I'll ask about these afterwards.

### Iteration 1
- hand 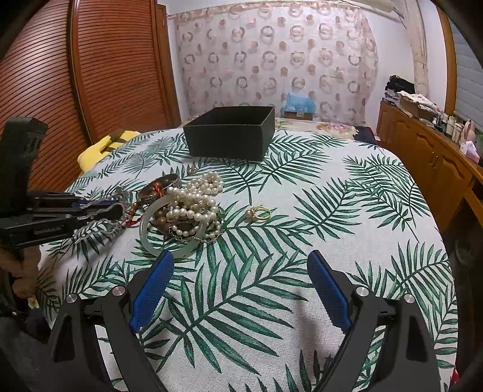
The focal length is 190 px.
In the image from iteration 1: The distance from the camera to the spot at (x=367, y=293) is 0.063 m.

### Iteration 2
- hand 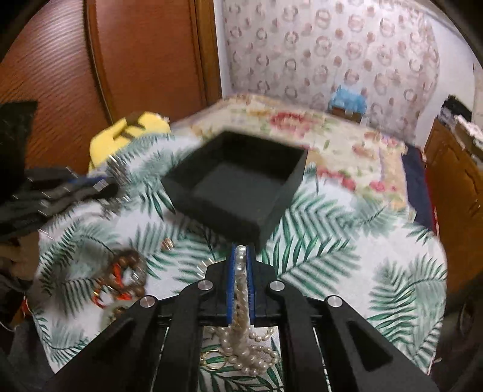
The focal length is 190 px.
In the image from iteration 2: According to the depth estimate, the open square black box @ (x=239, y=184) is 0.257 m from the camera.
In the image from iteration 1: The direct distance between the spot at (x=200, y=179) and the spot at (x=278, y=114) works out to 2.061 m.
